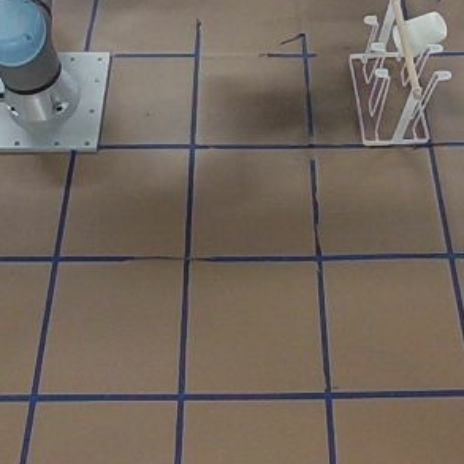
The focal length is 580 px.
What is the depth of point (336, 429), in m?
0.92
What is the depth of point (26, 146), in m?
1.18
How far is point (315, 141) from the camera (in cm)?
118.3
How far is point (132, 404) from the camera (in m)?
0.94
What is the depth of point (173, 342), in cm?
98.5
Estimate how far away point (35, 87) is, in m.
1.12
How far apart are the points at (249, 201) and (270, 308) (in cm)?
21.0
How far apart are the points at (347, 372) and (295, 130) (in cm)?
48.4
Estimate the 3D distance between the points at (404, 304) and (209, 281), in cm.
34.2
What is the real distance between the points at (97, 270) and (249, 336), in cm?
29.9
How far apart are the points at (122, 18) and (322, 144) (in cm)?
55.9
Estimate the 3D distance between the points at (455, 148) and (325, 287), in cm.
40.0
